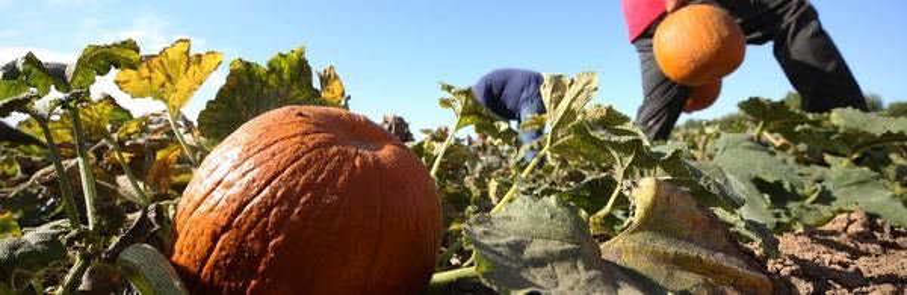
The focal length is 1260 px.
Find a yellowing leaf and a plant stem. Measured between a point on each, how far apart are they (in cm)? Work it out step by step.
Yellowing leaf: pixel (170, 74), depth ≈ 152.1 cm
Plant stem: pixel (85, 173), depth ≈ 134.9 cm
Offset in the image plane ≈ 12.6 cm
Depth offset = 152.1 - 134.9 = 17.2 cm
Straight-line distance = √(offset in the image plane² + depth offset²) = √(12.6² + 17.2²) = 21.3 cm
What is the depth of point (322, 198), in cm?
120.6
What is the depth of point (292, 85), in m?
1.640
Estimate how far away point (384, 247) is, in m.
1.217
